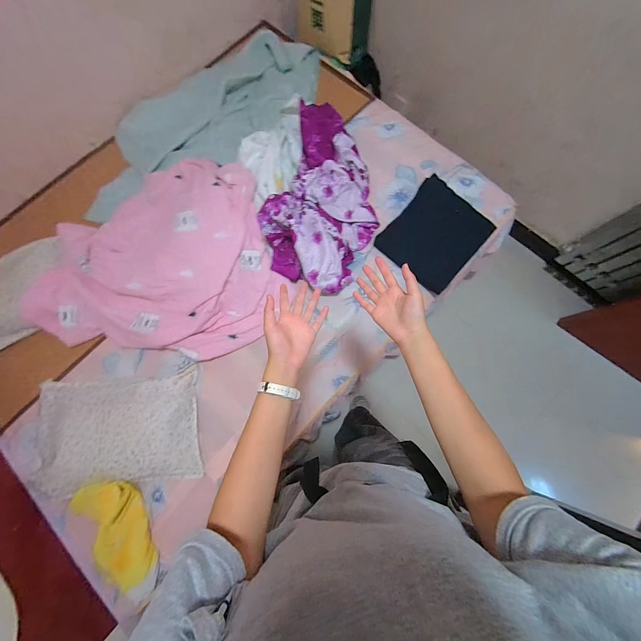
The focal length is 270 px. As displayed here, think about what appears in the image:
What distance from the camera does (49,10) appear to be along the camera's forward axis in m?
0.920

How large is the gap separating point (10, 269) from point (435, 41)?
1931 mm

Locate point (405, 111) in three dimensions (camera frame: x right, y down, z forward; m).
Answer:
(0.465, -1.140, 1.474)

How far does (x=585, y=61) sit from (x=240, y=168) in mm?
1356

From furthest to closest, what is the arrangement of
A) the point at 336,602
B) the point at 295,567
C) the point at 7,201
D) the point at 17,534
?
1. the point at 7,201
2. the point at 17,534
3. the point at 295,567
4. the point at 336,602

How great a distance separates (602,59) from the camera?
978mm

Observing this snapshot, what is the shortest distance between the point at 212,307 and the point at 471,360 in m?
1.566

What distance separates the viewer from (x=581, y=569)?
0.177 metres

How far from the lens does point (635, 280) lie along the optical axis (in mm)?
1106

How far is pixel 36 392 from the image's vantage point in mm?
945

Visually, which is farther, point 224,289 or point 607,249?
point 607,249

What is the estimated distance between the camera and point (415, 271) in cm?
102.6

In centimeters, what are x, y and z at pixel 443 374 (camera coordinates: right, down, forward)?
(17.4, 7.7, 38.3)

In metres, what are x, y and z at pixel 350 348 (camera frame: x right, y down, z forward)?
(0.110, 0.103, 0.988)

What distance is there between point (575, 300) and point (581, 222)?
422 millimetres

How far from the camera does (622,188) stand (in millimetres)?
1028

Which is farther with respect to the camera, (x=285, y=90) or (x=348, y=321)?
(x=285, y=90)

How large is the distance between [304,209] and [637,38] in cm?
123.2

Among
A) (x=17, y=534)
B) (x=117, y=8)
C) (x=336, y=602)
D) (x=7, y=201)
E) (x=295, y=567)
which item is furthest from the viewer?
(x=7, y=201)

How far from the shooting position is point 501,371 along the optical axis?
1.716m

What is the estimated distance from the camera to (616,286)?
3.873ft

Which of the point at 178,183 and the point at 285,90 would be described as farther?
the point at 285,90

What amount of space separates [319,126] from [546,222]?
3.827 ft
